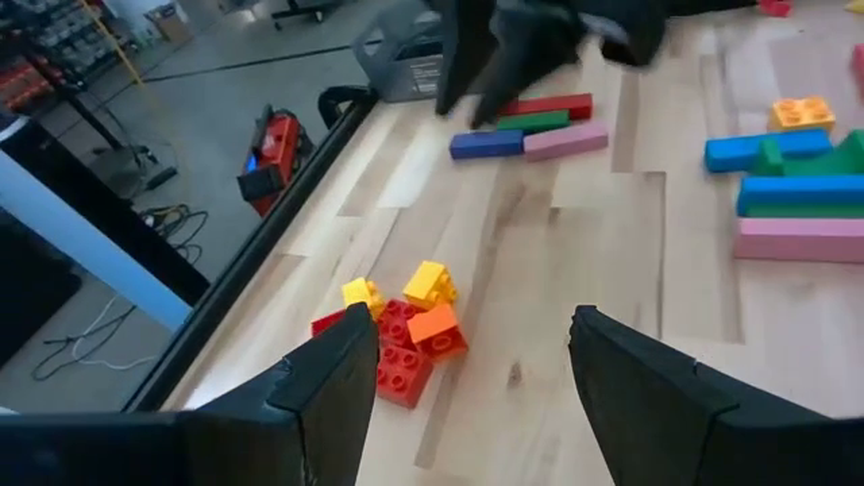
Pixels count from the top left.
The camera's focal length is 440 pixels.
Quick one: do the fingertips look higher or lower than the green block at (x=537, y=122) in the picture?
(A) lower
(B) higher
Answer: A
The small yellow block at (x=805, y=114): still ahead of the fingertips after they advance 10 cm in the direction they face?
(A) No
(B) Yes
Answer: B
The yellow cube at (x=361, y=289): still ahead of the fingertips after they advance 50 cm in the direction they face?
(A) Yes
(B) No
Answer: B
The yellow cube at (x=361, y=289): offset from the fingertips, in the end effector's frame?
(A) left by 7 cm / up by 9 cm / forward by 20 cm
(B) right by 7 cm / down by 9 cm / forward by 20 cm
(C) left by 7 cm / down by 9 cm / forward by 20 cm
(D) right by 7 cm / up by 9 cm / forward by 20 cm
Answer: C
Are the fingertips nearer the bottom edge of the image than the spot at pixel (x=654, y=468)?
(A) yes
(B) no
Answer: B
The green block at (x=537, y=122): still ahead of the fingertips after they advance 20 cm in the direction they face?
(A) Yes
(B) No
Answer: A
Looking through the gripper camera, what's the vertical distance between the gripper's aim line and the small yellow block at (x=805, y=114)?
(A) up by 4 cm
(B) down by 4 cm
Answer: A
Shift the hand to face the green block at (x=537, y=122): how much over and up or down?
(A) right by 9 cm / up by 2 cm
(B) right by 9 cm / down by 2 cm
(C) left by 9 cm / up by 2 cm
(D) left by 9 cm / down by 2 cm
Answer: A
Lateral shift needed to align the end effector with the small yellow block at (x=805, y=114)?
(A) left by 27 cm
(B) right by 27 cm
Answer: B
